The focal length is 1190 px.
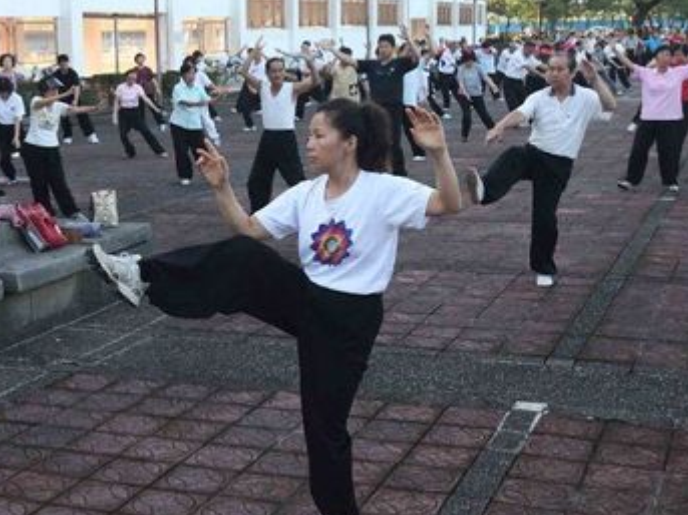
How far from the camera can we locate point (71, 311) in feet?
26.6

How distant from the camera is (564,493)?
4916mm

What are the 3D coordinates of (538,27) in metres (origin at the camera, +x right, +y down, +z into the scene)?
(12.32, -14.69, 76.42)

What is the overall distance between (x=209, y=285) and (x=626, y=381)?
10.1 feet

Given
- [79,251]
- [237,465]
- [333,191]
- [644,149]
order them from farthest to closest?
[644,149]
[79,251]
[237,465]
[333,191]

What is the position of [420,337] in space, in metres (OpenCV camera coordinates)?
(0.47, 0.49, 7.40)

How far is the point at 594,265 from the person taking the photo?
962 centimetres

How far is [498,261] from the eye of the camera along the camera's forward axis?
9.81 metres

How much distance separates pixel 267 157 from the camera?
11357 mm

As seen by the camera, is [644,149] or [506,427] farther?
[644,149]

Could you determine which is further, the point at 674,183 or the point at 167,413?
the point at 674,183

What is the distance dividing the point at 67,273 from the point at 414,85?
321 inches

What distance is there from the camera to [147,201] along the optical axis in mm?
13670

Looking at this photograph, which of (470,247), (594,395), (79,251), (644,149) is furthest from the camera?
(644,149)

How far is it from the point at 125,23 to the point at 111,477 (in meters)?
30.0

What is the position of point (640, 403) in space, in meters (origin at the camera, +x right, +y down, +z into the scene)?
(1.47, 0.73, 6.08)

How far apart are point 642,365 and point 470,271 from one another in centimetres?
277

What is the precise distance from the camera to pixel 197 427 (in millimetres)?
5741

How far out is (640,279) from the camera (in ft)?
29.7

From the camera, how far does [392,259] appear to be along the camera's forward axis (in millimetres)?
4282

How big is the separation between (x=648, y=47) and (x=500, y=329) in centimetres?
2743

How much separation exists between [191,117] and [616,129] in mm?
10580

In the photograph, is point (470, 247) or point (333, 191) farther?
point (470, 247)
